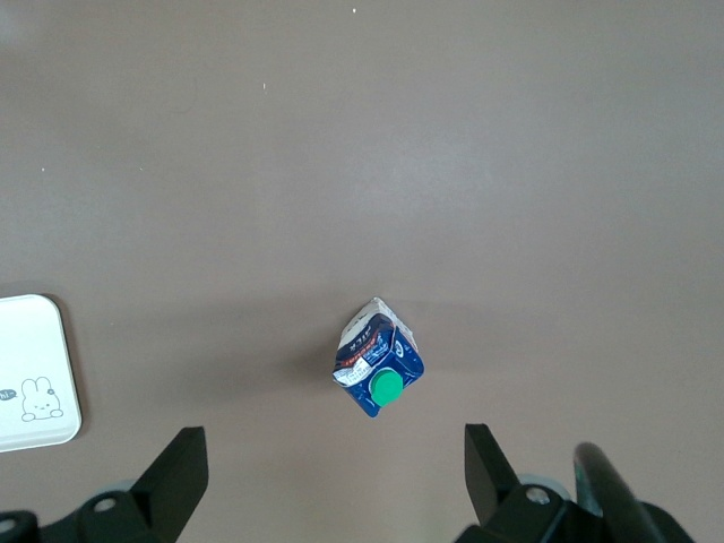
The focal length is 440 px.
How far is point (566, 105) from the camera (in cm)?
60.0
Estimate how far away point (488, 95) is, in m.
0.598
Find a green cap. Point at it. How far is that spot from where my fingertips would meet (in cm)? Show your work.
Where the fingertips would meet: pixel (335, 432), depth ≈ 16.4 cm
Green cap: pixel (386, 387), depth ≈ 42.9 cm
Ahead = object depth - fingertip depth = 42.9 - 16.4 = 26.5 cm
Right of the fingertips ≈ 3.2 cm
Down from the fingertips ≈ 5.2 cm
Straight-line distance = sqrt(ahead^2 + right^2 + down^2) = sqrt(26.5^2 + 3.2^2 + 5.2^2) = 27.2 cm
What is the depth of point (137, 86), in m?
0.590
